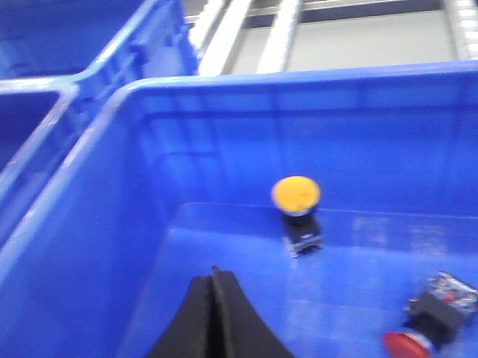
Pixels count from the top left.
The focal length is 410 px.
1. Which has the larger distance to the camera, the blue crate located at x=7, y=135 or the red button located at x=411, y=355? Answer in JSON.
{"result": "blue crate"}
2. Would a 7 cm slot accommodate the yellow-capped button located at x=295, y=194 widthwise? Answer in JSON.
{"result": true}
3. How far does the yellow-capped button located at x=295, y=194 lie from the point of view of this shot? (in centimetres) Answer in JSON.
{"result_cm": 33.1}
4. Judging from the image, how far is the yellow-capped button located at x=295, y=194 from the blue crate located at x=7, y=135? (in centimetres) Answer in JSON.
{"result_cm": 30.8}
